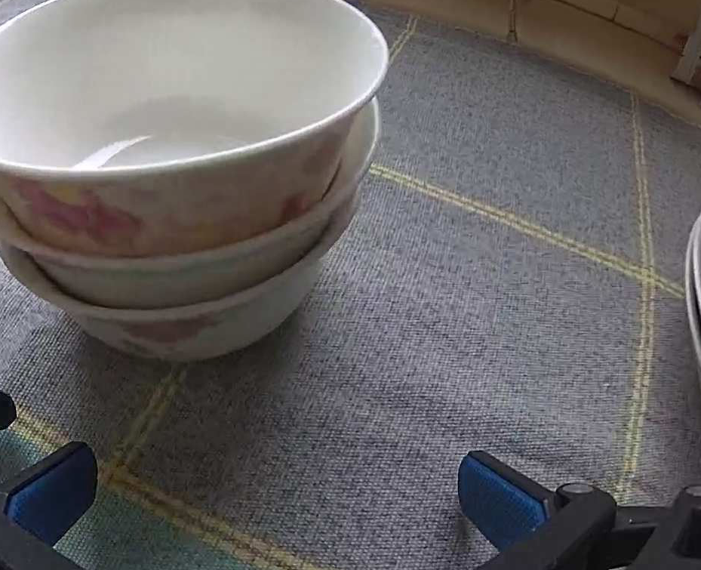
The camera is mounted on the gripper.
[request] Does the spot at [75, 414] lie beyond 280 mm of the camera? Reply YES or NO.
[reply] NO
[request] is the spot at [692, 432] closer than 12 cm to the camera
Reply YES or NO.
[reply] NO
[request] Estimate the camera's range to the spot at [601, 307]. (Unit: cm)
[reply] 20.0
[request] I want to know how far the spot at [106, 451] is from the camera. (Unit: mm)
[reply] 147
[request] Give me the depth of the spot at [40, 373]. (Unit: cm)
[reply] 15.9
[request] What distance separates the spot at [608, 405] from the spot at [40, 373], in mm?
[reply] 189
